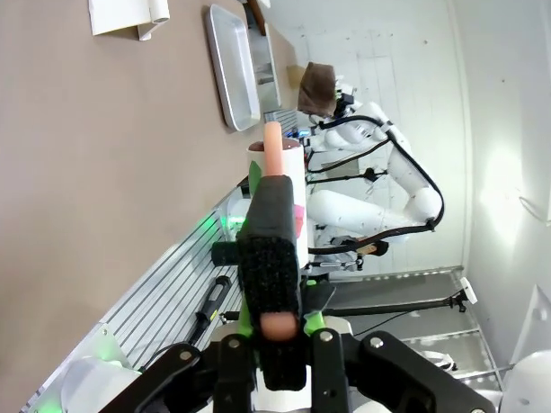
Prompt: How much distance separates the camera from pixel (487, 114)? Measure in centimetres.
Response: 278.8

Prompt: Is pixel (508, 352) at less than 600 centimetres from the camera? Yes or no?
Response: yes

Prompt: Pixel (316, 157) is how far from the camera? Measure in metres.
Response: 2.501

